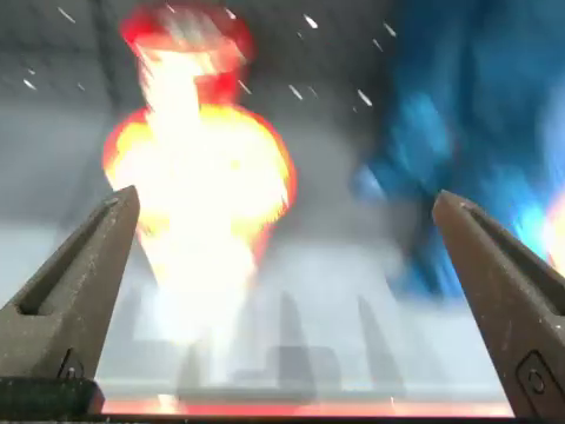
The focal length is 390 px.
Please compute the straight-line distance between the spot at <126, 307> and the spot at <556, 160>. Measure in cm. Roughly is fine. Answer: Somewhere around 29 cm.
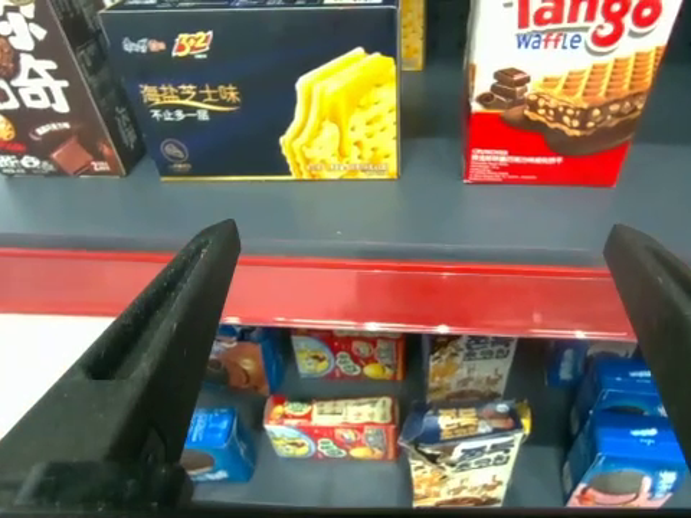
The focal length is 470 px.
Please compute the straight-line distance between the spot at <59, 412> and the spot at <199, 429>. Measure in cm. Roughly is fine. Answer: Somewhere around 40 cm.
